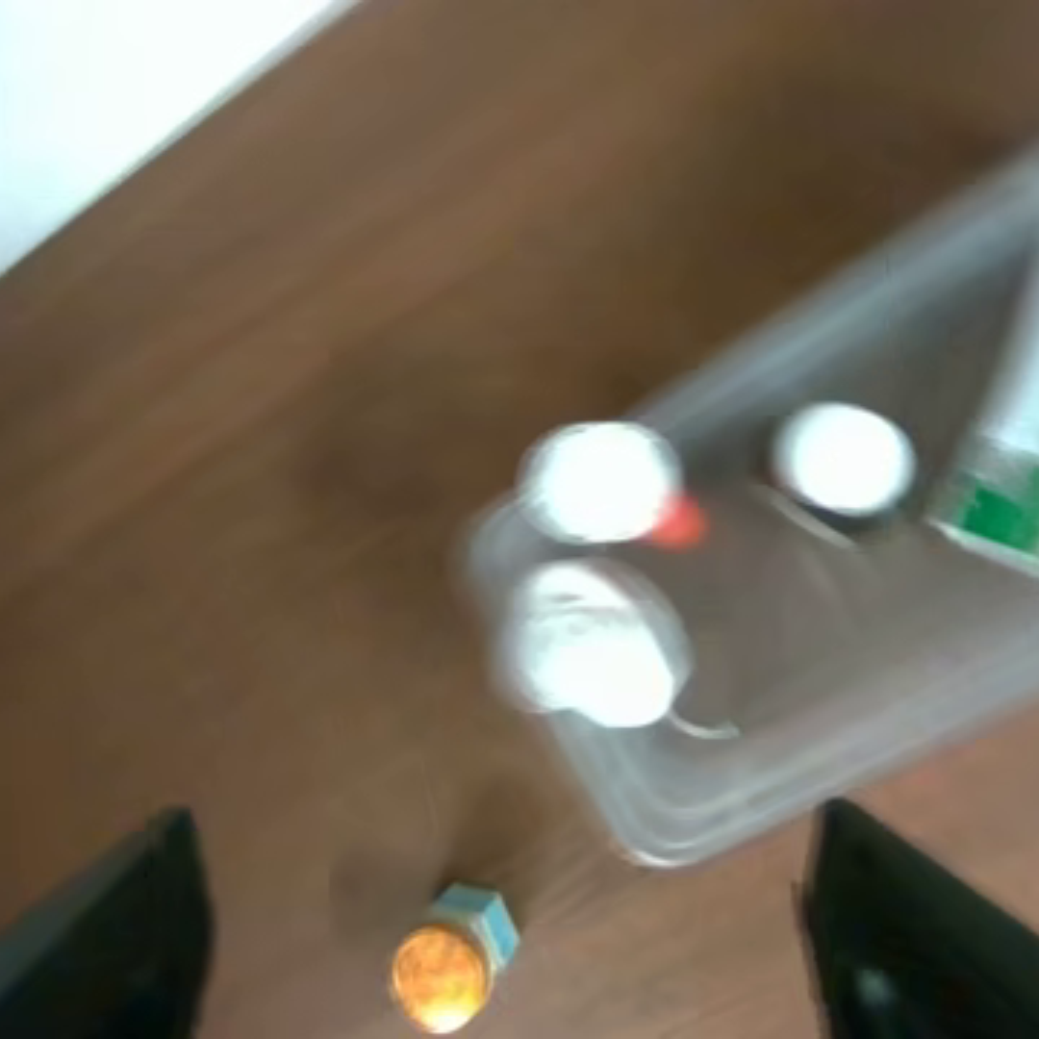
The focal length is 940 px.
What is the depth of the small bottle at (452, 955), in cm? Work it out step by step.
Real span ~ 3.6 cm
Endpoints: (420, 929), (492, 987)
Apparent span = sqrt((492 - 420)**2 + (987 - 929)**2) = 92 px
Distance from the camera = focal length * real span / apparent span = 940 * 3.6 / 92 = 36.8 cm
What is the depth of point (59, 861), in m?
0.481
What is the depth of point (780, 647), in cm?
39.3
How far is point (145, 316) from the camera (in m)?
0.484
